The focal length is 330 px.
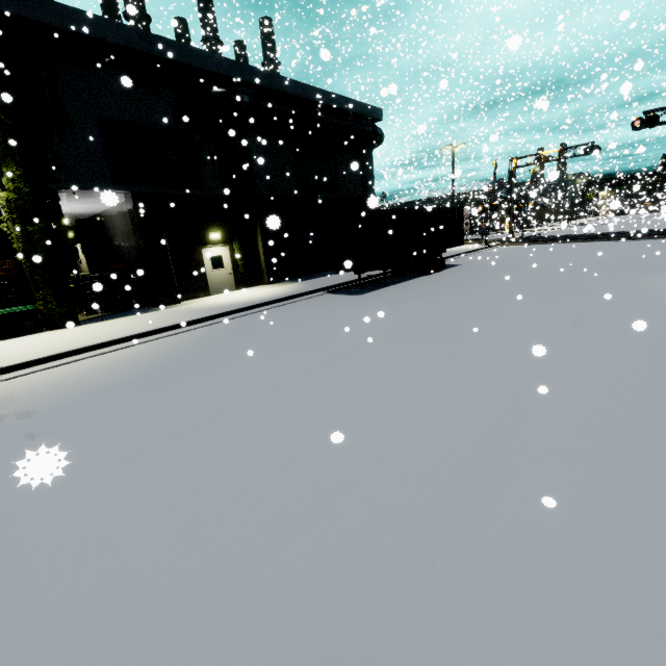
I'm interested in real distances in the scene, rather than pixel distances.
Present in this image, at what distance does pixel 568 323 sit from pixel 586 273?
8.63m

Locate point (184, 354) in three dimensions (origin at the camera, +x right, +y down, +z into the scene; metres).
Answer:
(-3.97, 0.57, 8.92)

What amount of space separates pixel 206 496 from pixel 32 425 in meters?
4.39

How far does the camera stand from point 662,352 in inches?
245

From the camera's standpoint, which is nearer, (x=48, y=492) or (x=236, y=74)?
(x=48, y=492)

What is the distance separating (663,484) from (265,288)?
16.6 m

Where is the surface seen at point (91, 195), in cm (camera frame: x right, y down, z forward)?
(-998, -569, 1374)

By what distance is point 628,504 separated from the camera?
310 centimetres

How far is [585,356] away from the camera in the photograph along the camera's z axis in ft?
20.8

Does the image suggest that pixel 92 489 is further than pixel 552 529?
Yes

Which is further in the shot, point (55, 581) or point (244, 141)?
point (244, 141)

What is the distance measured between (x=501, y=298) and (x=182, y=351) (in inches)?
414

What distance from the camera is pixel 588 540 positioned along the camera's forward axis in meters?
2.80

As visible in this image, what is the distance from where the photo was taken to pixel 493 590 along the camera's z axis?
2.49m

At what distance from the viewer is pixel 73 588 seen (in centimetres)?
282

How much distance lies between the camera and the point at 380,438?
445 cm

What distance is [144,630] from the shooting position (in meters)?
2.46

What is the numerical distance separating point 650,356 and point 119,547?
27.9 feet

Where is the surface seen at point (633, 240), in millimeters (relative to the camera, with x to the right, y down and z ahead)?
(23483, -7204, 26047)

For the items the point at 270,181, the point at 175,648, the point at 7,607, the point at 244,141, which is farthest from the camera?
the point at 270,181

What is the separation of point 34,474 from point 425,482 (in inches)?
130

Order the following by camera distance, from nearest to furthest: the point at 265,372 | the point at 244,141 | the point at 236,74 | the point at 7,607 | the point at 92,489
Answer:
the point at 7,607, the point at 92,489, the point at 265,372, the point at 244,141, the point at 236,74

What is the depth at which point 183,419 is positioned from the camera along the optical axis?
5.46 m
